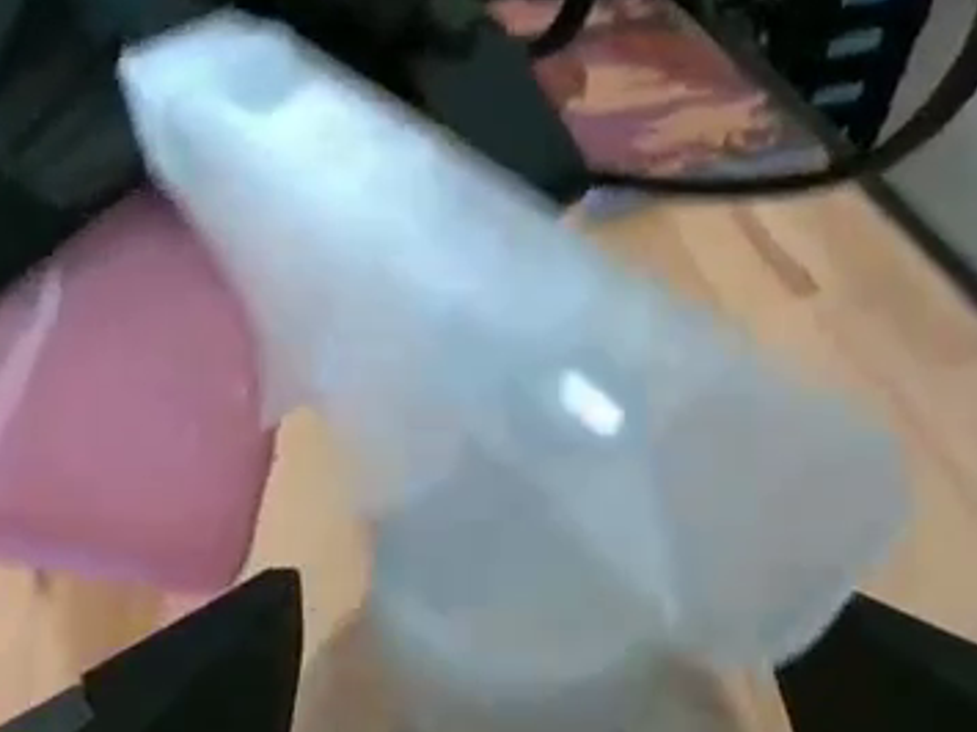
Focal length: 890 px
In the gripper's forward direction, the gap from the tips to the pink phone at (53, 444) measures 0.052 meters.
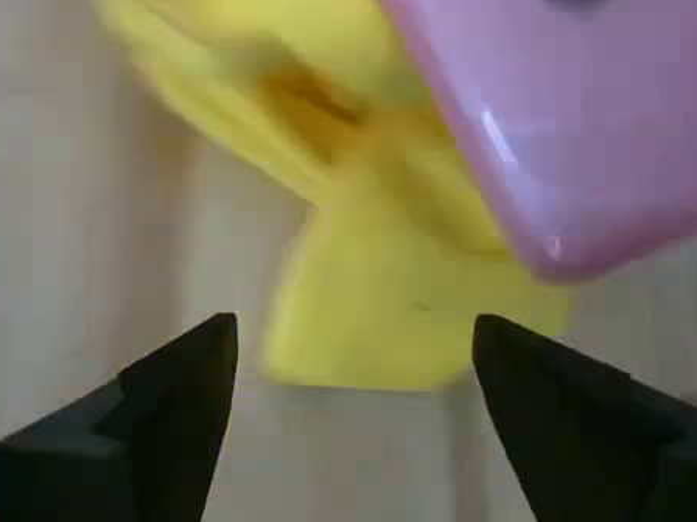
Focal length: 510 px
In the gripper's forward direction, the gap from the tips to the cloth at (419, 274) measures 0.070 meters.
